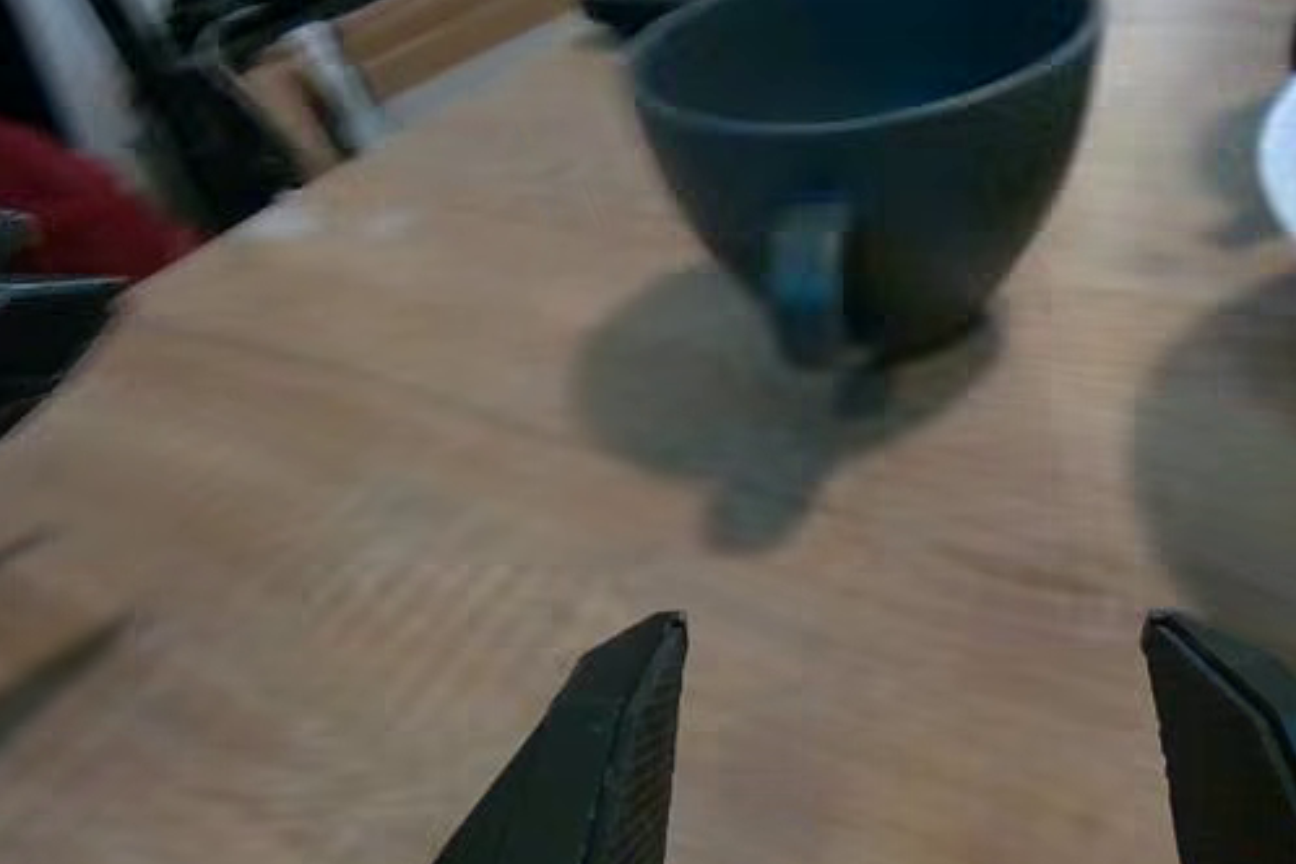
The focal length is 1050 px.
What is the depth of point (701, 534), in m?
0.183
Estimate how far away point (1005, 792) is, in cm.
13.7
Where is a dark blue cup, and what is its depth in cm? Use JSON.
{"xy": [865, 147], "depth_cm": 17.0}
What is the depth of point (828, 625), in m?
0.164
